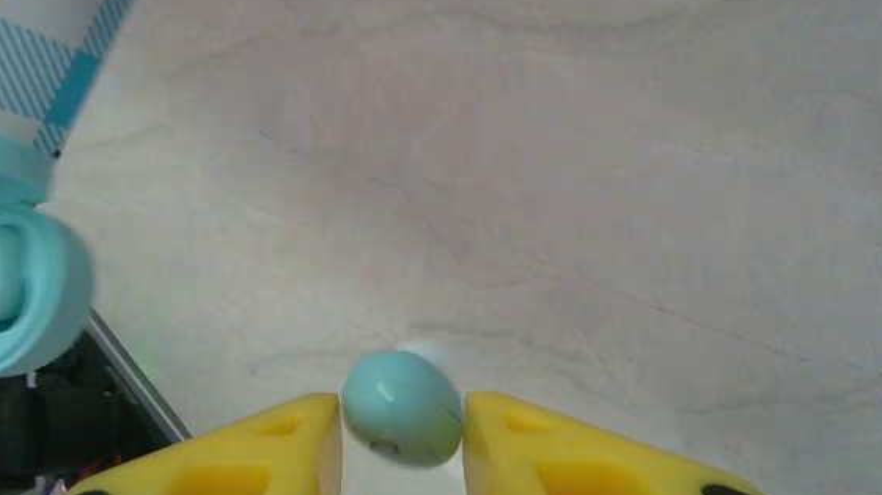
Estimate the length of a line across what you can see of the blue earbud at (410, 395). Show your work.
Actual size ≈ 1.5 cm
Opposite edges: (381, 454), (427, 362)
Apparent size = √((427 − 381)² + (454 − 362)²) = 103 px
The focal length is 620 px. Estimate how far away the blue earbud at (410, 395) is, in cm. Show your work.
Distance = focal length × actual size ÷ apparent size = 620 × 1.5 ÷ 103 = 9.0 cm
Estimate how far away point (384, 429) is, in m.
0.087
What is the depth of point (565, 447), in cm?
7.1
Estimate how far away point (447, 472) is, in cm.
34.1
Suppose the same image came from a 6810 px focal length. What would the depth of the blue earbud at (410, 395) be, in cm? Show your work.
Distance = focal length × actual size ÷ apparent size = 6810 × 1.5 ÷ 103 = 99.2 cm
